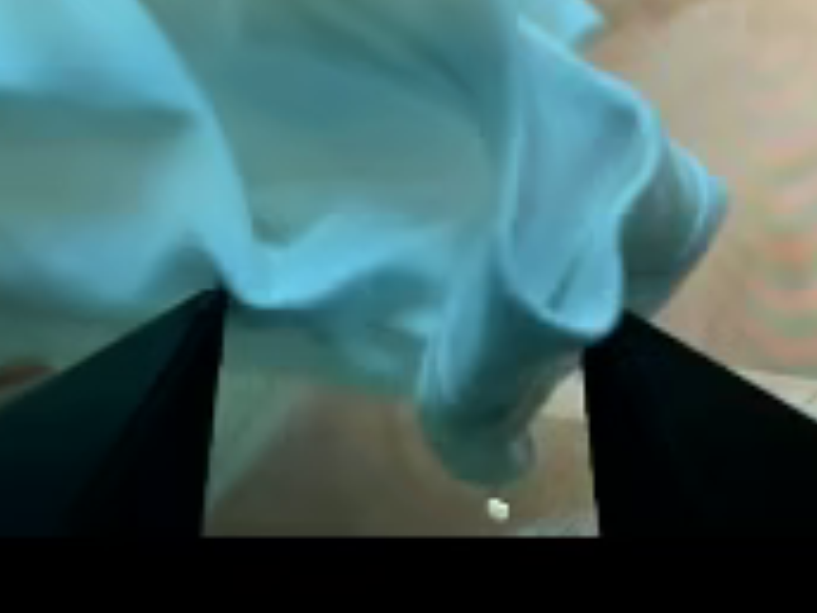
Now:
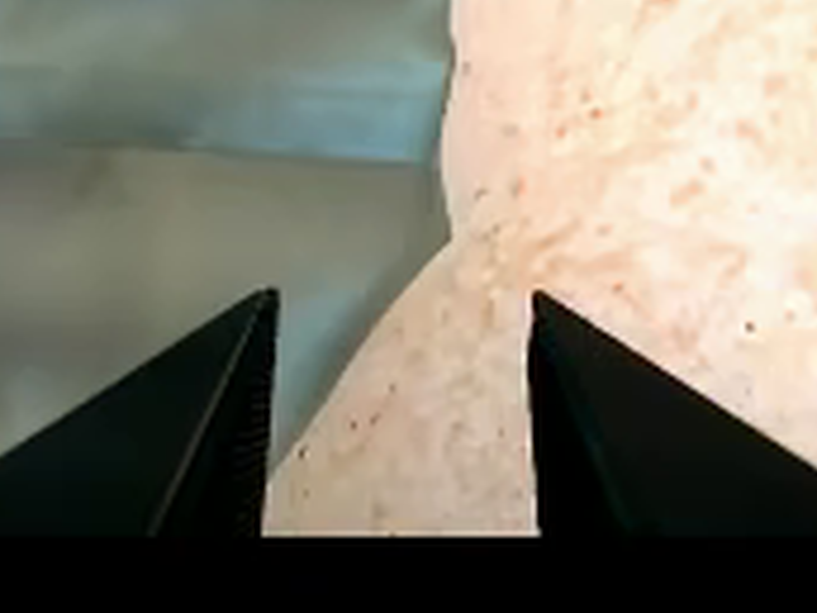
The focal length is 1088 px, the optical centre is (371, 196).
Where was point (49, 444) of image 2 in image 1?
on the gripper
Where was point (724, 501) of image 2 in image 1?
on the gripper
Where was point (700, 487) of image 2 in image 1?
on the gripper
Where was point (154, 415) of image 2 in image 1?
on the gripper
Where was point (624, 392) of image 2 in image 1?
on the gripper
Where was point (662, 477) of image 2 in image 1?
on the gripper
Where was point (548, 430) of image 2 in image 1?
on the gripper
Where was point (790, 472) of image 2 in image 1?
on the gripper
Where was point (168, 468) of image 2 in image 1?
on the gripper
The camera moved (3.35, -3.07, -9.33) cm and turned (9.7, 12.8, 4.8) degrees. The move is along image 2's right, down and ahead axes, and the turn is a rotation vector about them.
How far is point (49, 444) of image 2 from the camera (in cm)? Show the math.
Match in image 1: it moves with the camera, so can't triangulate
Depth by eye ~ 11.3 cm
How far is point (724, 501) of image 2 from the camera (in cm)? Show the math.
Match in image 1: it moves with the camera, so can't triangulate
Depth by eye ~ 10.3 cm
